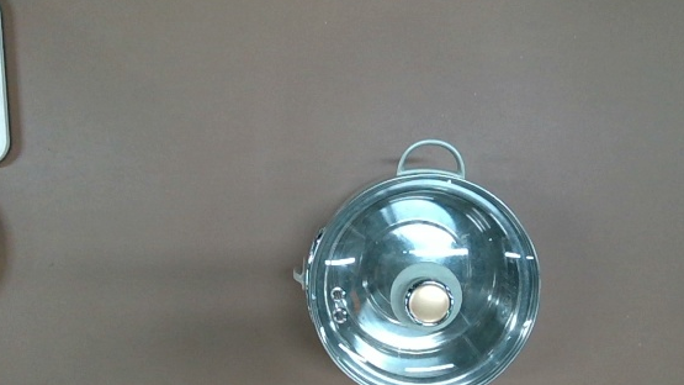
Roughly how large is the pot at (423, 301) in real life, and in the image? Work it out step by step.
True size ≈ 24.1 cm
Edge pixels: (336, 365), (510, 211)
Size in the image = √((510 − 336)² + (365 − 211)²) = 232 px
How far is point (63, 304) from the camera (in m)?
0.619
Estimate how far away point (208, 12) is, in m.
0.587
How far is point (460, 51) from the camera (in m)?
0.596
